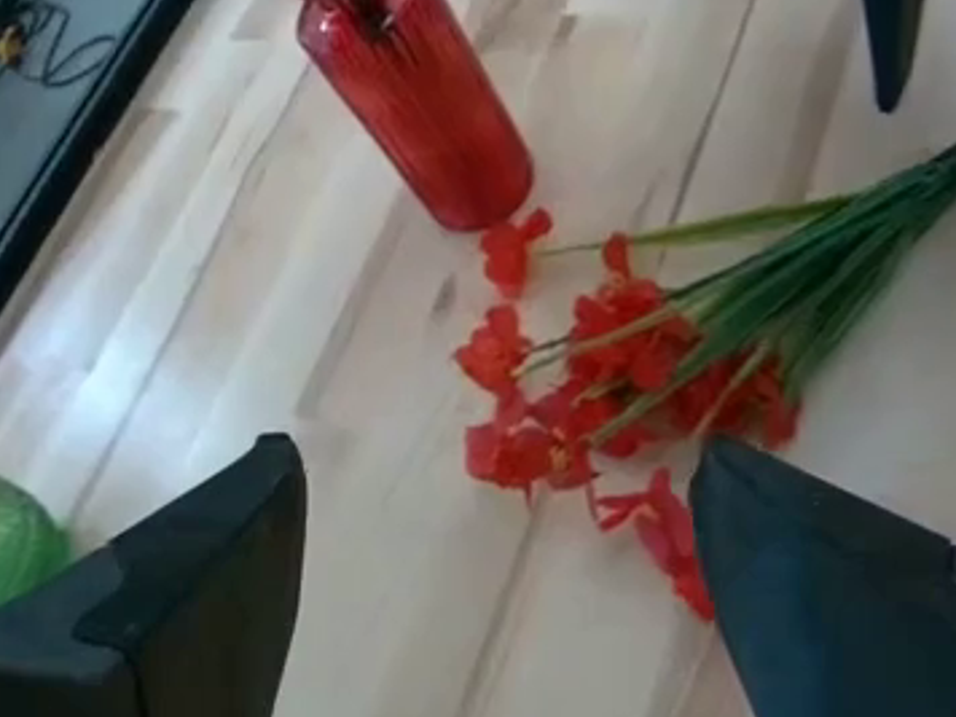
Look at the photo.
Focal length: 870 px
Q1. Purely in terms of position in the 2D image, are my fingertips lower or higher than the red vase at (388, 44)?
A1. lower

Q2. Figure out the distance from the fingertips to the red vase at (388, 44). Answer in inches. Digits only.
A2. 9

